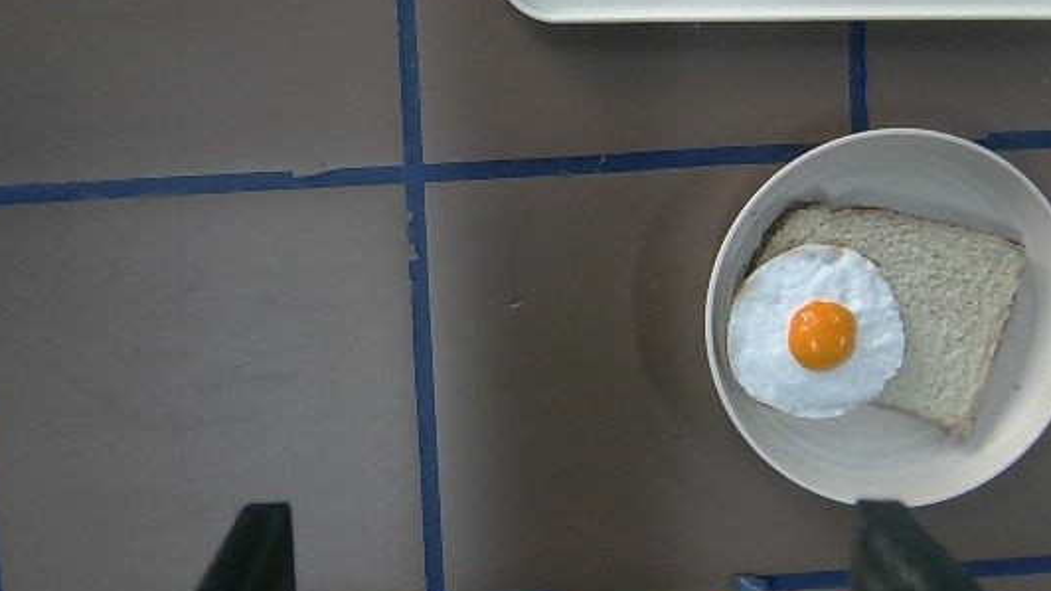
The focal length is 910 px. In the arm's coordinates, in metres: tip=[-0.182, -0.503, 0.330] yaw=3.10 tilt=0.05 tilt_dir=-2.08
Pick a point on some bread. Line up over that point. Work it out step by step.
Bread: pixel (951, 273)
Going straight down, the gripper lands at: (502, 266)
Error right in the image: about 0.235 m
Error up in the image: about -0.003 m
Image right, in the arm's axes = (cos(yaw), sin(yaw)) = (cos(3.10), sin(3.10)) = (-0.999, 0.042)
Image up, in the arm's axes = (-sin(yaw), cos(yaw)) = (-0.042, -0.999)
Move = error right * image right + error up * image up = 0.235 * (-0.999, 0.042) + (-0.003) * (-0.042, -0.999) = (-0.235, 0.013) m
Goal = tip + move = (-0.182, -0.503) + (-0.235, 0.013) = (-0.417, -0.490) m
Length of the move = sqrt((-0.235)^2 + 0.013^2) = 0.235 m
Lined up to begin with (within 0.02 m)? 0.235 >= 0.02, so no
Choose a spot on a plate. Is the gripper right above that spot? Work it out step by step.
Plate: pixel (872, 451)
Going straight down, the gripper lands at: (502, 266)
Error right in the image: about 0.199 m
Error up in the image: about -0.102 m
Image right, in the arm's axes = (cos(yaw), sin(yaw)) = (cos(3.10), sin(3.10)) = (-0.999, 0.042)
Image up, in the arm's axes = (-sin(yaw), cos(yaw)) = (-0.042, -0.999)
Move = error right * image right + error up * image up = 0.199 * (-0.999, 0.042) + (-0.102) * (-0.042, -0.999) = (-0.195, 0.110) m
Goal = tip + move = (-0.182, -0.503) + (-0.195, 0.110) = (-0.377, -0.393) m
Length of the move = sqrt((-0.195)^2 + 0.110^2) = 0.224 m
Lined up (within 0.02 m)? 0.224 >= 0.02, so no
